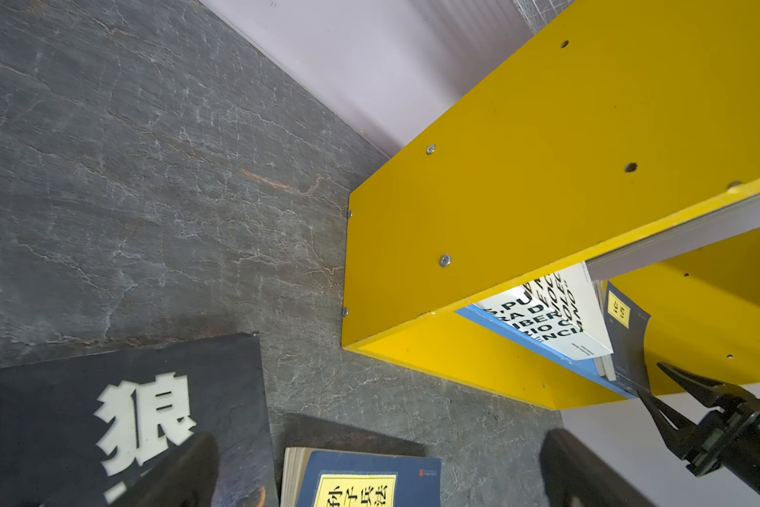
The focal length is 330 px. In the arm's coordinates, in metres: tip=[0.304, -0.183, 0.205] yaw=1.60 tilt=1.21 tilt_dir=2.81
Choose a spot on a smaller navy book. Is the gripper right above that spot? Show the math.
Smaller navy book: at (362, 503)
Going straight down, the gripper lands at: (162, 483)
Gap right in the image ≈ 0.142 m
Gap up in the image ≈ -0.011 m
Image right, in the arm's axes = (cos(yaw), sin(yaw)) = (cos(1.60), sin(1.60)) = (-0.029, 1.000)
Image up, in the arm's axes = (-sin(yaw), cos(yaw)) = (-1.000, -0.029)
Move = gap right × image right + gap up × image up = 0.142 × (-0.029, 1.000) + (-0.011) × (-1.000, -0.029) = (0.007, 0.142) m
New position = tip + move = (0.304, -0.183) + (0.007, 0.142) = (0.311, -0.041) m
Distance to move = √(0.007² + 0.142²) = 0.142 m
Lined up (within 0.02 m)? 0.142 ≥ 0.02, so no
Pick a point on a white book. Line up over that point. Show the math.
White book: at (550, 308)
Going straight down, the gripper lands at: (162, 483)
Gap right in the image ≈ 0.200 m
Gap up in the image ≈ 0.111 m
Image right, in the arm's axes = (cos(yaw), sin(yaw)) = (cos(1.60), sin(1.60)) = (-0.029, 1.000)
Image up, in the arm's axes = (-sin(yaw), cos(yaw)) = (-1.000, -0.029)
Move = gap right × image right + gap up × image up = 0.200 × (-0.029, 1.000) + 0.111 × (-1.000, -0.029) = (-0.117, 0.197) m
New position = tip + move = (0.304, -0.183) + (-0.117, 0.197) = (0.187, 0.014) m
Distance to move = √((-0.117)² + 0.197²) = 0.229 m
Lined up already (within 0.02 m)? 0.229 ≥ 0.02, so no
